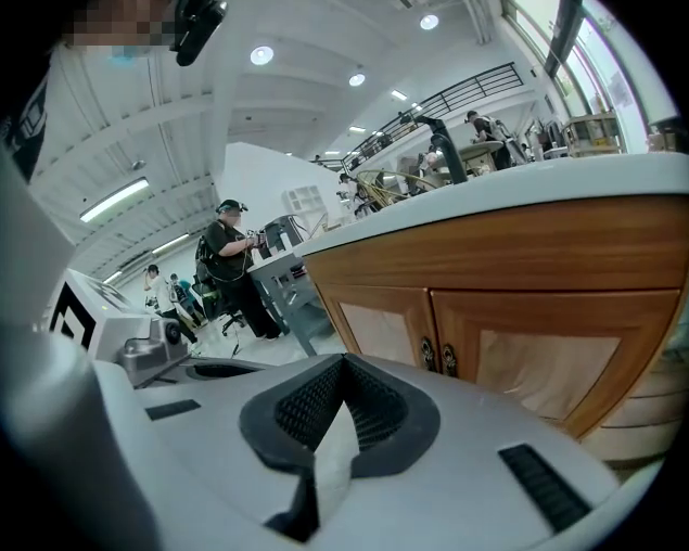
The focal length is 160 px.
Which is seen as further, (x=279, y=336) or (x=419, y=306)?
(x=279, y=336)

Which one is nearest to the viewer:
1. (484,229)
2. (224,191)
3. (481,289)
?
(484,229)

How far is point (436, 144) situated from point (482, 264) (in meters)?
0.37

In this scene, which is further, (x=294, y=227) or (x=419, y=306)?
(x=294, y=227)

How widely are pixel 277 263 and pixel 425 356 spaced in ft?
3.16

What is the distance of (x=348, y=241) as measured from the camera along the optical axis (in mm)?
233

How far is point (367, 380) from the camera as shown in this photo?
79 mm

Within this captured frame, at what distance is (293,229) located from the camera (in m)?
2.74

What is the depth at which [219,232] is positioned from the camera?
4.299 ft

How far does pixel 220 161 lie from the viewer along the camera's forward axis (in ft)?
6.65

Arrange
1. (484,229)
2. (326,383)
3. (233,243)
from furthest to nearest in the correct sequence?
(233,243) > (484,229) > (326,383)

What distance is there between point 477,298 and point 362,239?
15.2cm

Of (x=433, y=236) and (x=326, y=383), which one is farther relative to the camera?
(x=433, y=236)

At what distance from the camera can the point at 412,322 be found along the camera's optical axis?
0.22m

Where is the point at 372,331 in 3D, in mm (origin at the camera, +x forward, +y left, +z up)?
(319, -57, -113)

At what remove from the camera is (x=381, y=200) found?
3.315ft

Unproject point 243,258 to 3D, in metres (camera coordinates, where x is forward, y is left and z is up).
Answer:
(1.475, 1.007, 0.167)

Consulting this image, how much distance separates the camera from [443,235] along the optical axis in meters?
0.14

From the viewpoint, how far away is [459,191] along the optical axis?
0.10m

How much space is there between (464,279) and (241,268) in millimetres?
1723

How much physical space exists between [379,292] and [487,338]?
0.15m

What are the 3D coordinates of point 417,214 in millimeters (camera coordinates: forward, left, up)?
(142, -69, 58)
